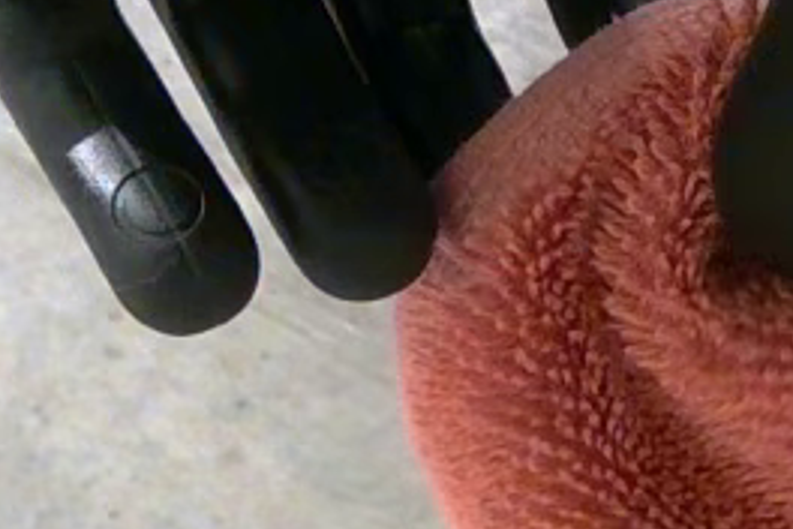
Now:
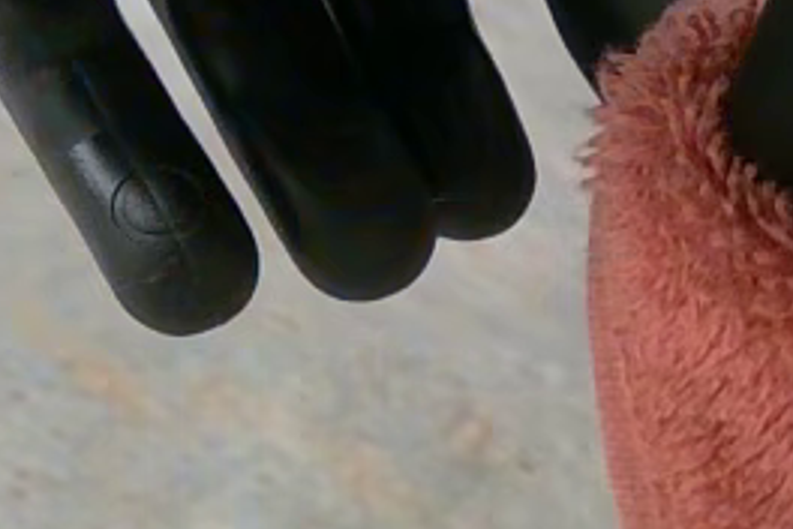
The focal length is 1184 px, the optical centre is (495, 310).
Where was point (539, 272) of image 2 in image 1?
out of view
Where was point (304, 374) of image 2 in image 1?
out of view
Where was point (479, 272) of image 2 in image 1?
out of view
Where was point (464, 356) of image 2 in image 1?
out of view
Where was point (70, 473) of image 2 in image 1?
out of view
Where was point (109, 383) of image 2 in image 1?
out of view
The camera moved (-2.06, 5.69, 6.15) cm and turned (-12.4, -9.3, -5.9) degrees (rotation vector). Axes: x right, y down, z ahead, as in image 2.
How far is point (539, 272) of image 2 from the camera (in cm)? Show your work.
In image 1: out of view, so can't triangulate
Estimated depth: about 63.7 cm
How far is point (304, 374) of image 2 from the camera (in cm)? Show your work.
In image 1: out of view, so can't triangulate
Estimated depth: about 63.4 cm
